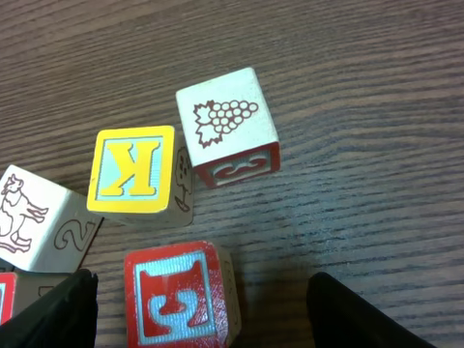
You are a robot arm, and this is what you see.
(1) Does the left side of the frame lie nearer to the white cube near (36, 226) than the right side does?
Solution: yes
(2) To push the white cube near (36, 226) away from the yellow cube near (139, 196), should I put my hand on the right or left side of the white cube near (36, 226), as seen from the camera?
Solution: right
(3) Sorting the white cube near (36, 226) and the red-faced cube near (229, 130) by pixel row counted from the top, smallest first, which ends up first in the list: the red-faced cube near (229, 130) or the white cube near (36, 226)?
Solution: the red-faced cube
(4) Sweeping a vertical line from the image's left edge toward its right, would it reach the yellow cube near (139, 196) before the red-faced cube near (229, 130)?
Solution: yes
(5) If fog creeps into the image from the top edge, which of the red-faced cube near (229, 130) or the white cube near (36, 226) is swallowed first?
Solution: the red-faced cube
